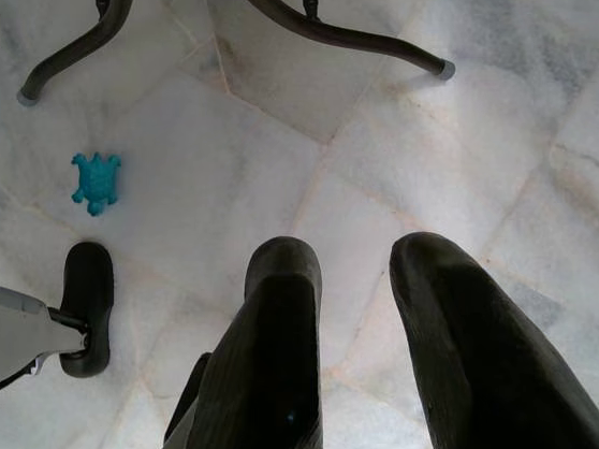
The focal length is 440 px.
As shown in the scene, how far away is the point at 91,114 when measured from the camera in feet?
2.132

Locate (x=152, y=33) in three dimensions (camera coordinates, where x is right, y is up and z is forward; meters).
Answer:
(-0.221, 0.287, 0.654)

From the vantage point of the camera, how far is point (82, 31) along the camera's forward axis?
65.7 centimetres

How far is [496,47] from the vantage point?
650 millimetres

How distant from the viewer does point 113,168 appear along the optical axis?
0.629 m

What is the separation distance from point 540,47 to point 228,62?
46.5 cm

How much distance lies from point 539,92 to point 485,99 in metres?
0.080

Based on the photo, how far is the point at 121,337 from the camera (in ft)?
2.105

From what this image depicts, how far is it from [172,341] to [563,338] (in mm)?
580

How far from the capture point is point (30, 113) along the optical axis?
2.144ft

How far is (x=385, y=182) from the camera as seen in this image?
64.3 cm

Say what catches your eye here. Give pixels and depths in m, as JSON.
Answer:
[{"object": "tiled floor", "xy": [486, 140], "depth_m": 0.646}, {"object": "small teal toy", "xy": [97, 180], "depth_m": 0.626}]

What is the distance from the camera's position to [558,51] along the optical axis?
64.9 cm

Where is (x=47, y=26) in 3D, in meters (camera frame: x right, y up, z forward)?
(-0.384, 0.302, 0.658)

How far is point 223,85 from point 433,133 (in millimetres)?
320
